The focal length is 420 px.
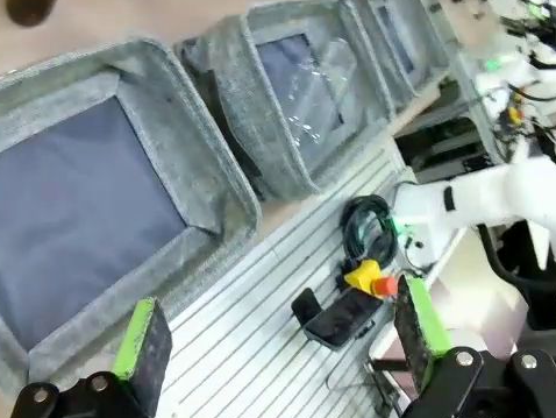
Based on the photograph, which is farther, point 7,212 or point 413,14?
point 413,14

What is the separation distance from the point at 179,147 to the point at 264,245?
0.313 meters

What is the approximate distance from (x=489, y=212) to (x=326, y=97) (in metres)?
0.448

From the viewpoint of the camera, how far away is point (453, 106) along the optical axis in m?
1.838

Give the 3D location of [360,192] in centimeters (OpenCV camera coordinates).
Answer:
(18.0, -3.5, 91.1)

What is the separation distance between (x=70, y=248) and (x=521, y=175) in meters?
0.754

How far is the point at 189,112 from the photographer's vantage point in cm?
39.6

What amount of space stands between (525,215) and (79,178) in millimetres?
752

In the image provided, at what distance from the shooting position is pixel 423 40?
0.883 meters

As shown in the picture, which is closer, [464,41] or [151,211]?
[151,211]

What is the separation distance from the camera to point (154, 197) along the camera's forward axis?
1.347 ft

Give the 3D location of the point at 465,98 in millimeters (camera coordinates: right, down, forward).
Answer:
(874, -502, 1777)

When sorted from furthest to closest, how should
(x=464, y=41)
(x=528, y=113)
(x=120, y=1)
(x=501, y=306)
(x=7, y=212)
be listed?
(x=528, y=113), (x=464, y=41), (x=501, y=306), (x=120, y=1), (x=7, y=212)

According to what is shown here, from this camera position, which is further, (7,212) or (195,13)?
(195,13)

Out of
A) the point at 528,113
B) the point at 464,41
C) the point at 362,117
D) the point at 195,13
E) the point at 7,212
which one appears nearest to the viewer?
the point at 7,212

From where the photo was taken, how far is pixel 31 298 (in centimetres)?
31.2

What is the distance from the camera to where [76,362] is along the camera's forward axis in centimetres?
31.2

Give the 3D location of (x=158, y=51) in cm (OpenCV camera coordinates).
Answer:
(-11.2, -14.8, 36.9)

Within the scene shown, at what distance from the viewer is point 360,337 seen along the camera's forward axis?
2.579 feet

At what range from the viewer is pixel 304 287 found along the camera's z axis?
0.749 m

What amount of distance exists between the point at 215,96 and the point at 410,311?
374 millimetres

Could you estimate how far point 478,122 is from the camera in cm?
178.5

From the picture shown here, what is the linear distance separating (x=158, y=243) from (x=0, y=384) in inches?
8.35
